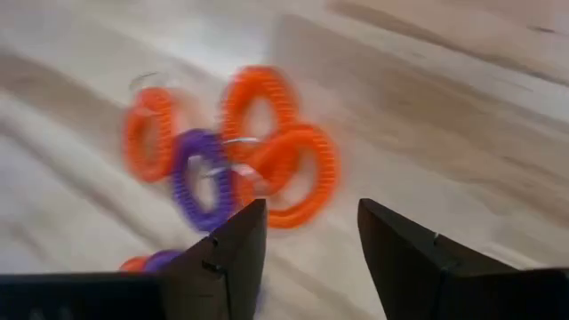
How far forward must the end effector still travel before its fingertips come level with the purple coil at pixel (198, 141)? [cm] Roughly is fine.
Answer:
6 cm
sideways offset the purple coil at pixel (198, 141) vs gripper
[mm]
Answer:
left by 61 mm
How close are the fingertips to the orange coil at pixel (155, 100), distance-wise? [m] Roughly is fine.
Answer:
0.12 m
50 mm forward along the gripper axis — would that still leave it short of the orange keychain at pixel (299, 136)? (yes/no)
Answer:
no
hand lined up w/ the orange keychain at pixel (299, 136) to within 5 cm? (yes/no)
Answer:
yes
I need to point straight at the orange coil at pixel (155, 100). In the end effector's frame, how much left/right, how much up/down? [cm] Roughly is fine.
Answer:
left by 9 cm, then up by 3 cm
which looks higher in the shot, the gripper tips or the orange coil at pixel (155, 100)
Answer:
the orange coil at pixel (155, 100)
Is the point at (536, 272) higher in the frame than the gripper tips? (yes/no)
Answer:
no
